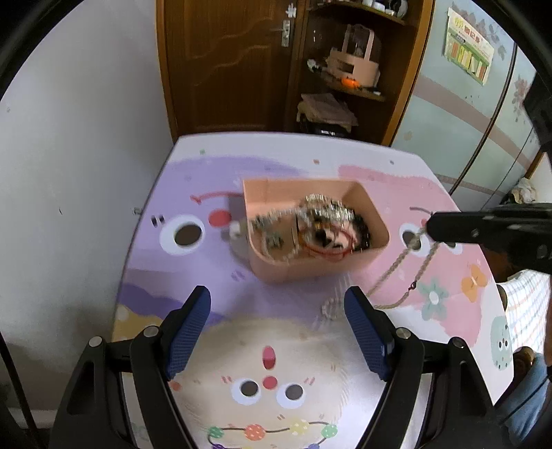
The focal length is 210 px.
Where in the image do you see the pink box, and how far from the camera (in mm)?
(310, 269), 225 mm

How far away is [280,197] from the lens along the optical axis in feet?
0.996

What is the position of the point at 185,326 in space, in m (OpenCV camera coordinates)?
(-0.039, 0.040, 0.081)

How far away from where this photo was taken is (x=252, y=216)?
29.2 centimetres

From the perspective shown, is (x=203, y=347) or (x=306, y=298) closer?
(x=203, y=347)

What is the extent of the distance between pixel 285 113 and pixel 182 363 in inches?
60.40

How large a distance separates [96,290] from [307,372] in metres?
0.844

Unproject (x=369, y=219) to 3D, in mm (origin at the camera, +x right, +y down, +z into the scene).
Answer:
(134, -21, 279)

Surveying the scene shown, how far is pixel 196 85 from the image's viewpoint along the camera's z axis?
1.079 metres

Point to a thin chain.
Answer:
(425, 265)

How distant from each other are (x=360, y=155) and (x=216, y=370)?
18.69 inches

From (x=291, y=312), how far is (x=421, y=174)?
0.473 metres

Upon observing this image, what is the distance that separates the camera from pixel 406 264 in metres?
0.268

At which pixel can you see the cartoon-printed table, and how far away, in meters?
(448, 311), 0.223 meters

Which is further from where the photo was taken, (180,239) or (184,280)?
(180,239)

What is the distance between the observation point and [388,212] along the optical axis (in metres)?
0.328

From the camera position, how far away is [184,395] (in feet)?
0.504

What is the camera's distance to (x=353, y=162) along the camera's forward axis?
40.8 cm

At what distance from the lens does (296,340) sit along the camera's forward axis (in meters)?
0.202

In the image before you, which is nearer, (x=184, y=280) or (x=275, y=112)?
(x=184, y=280)
